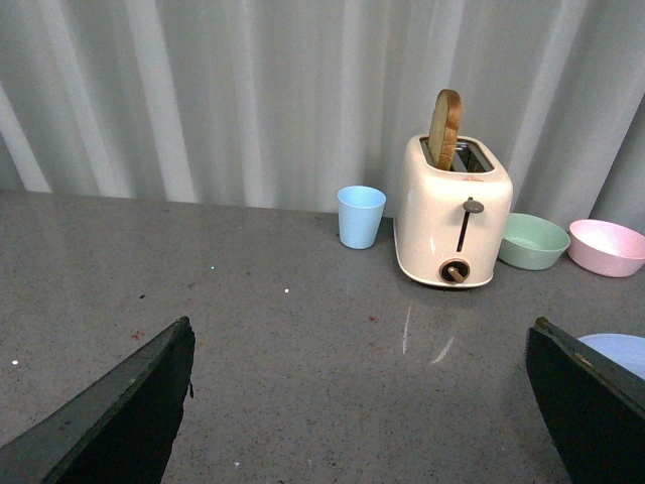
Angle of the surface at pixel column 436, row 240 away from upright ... 1°
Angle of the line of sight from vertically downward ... 60°
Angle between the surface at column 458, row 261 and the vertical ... 11°
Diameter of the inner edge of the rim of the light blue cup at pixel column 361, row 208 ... 2.9 inches
